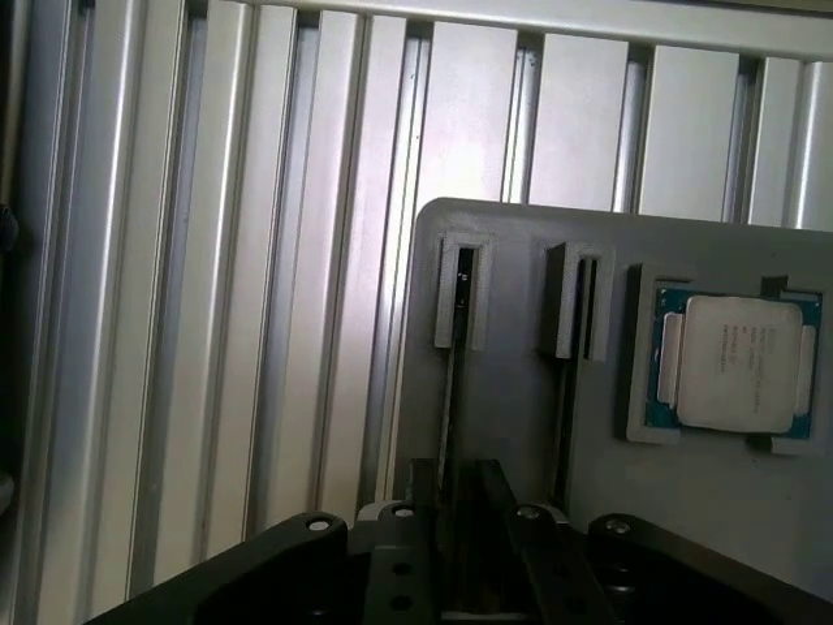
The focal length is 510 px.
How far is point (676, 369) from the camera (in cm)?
16.2
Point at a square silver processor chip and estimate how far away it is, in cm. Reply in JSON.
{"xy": [742, 341], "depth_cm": 16.1}
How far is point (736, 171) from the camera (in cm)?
18.4
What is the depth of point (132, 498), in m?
0.184
